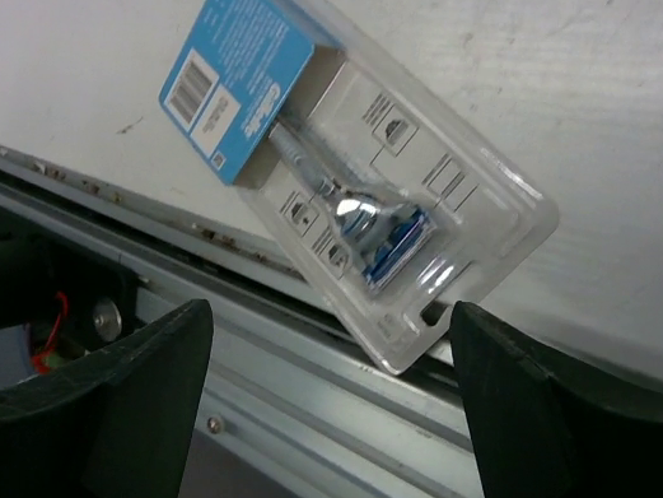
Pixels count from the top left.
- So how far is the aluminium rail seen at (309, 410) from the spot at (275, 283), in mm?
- 69 mm
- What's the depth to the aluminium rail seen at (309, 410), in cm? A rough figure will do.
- 26 cm
